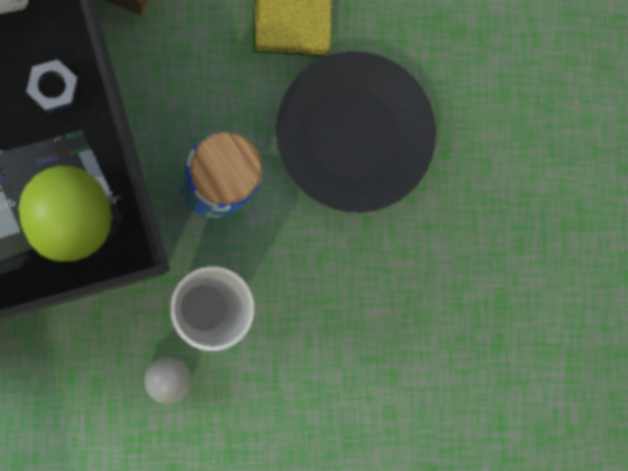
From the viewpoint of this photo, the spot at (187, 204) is 0.950 metres away.
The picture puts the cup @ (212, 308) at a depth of 0.960 metres.
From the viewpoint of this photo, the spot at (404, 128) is 0.995 metres away.
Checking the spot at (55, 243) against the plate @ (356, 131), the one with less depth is the spot at (55, 243).
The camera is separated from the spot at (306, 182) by 0.970 metres.
